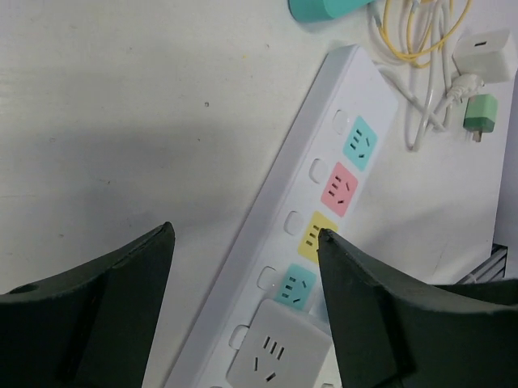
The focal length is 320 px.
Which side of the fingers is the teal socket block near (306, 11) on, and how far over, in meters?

Should be 0.04 m right.

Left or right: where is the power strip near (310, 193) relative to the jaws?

It's right for the power strip near (310, 193).

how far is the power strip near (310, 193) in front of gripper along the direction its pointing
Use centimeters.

The power strip near (310, 193): 6 cm.

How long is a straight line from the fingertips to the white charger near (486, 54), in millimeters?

Close to 391 mm.

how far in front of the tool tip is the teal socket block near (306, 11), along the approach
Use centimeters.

16 cm along the approach axis.

